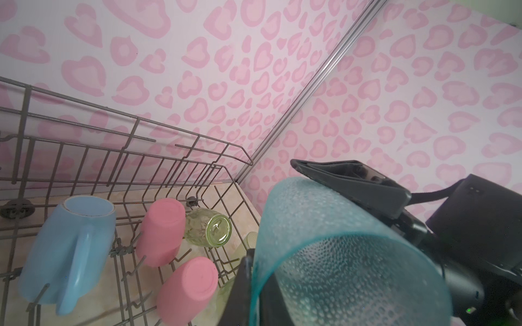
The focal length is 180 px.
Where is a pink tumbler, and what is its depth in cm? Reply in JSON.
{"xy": [185, 293], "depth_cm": 25.7}
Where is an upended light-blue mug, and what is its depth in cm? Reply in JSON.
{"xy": [66, 260], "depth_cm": 21.0}
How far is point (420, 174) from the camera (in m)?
0.587
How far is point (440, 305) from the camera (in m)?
0.082
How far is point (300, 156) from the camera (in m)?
0.785
